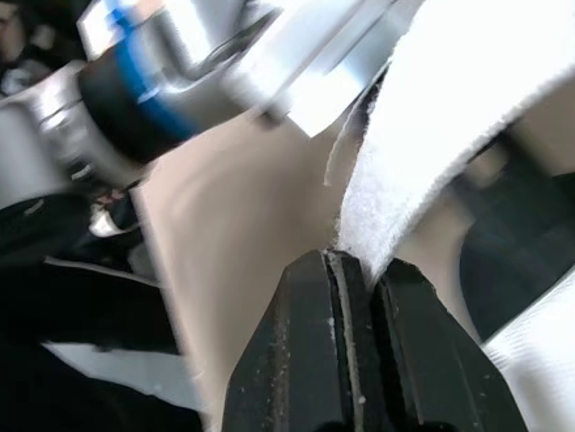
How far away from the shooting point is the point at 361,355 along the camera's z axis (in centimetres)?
6.3

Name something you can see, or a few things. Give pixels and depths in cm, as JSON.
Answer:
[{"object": "white hook-and-loop strap", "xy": [495, 70], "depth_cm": 6.1}]

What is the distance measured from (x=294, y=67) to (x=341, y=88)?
0.050ft

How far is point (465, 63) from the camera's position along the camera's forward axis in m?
0.064

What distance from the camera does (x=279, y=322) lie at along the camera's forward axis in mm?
68

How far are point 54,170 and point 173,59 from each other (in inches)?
3.34

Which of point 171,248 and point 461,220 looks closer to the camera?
point 461,220

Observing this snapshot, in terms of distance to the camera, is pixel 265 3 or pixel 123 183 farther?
pixel 123 183

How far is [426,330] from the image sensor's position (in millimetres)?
66

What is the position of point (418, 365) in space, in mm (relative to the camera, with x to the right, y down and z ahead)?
(16, 18, 61)

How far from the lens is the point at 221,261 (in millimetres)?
266

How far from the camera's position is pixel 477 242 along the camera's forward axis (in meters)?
0.174

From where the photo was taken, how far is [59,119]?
24.2 centimetres

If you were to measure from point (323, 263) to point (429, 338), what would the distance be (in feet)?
0.063

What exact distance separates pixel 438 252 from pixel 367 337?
0.431 feet

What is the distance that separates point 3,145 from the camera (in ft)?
0.808

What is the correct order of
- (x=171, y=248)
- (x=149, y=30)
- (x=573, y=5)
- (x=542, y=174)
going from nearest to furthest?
1. (x=573, y=5)
2. (x=542, y=174)
3. (x=149, y=30)
4. (x=171, y=248)

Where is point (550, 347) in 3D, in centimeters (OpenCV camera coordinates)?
(7.8, 3.9, 14.8)
